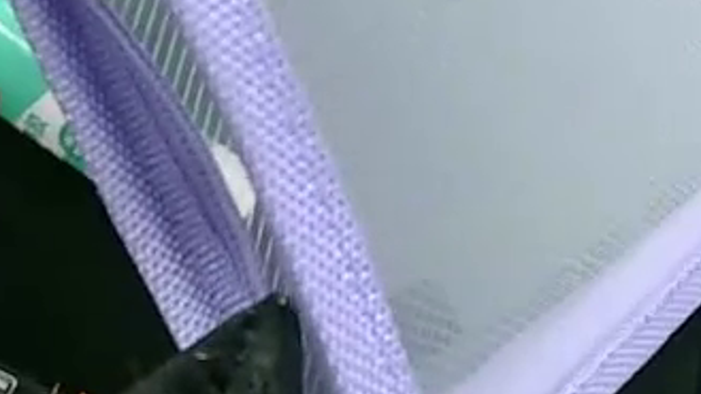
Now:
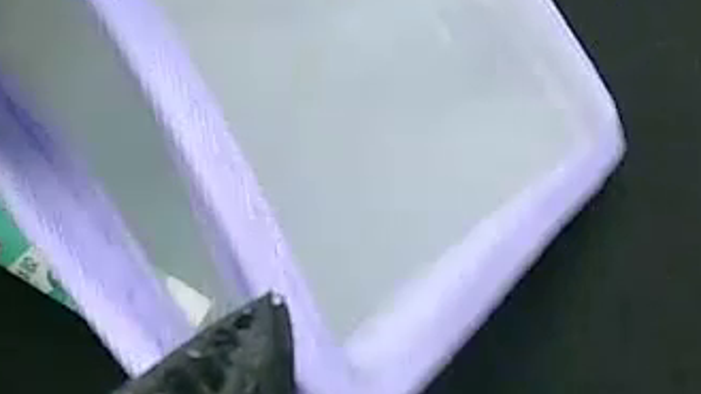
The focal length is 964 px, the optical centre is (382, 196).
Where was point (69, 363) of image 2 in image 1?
[86, 242]
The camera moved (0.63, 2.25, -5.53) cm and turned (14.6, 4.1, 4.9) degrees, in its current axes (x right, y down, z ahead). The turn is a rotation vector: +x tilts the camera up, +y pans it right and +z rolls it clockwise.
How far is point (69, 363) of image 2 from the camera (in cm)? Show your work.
Same point in image 1: (86, 242)
Lens distortion: small
With the camera's turn undone = (86, 242) rotated by (-14.6, -4.1, -4.9) degrees = (8, 532)
Shift in y = 532 − 363 = 169 px
Pixels from centre = 532 − 196 = 336 px
Depth = (focal length × move down − pixels from centre × move ahead) ÷ shift = (964 × 2.25 − 336 × (-5.53)) ÷ 169 = (2169 − (-1858.08)) ÷ 169 = 4027.08 ÷ 169 = 23.8 cm
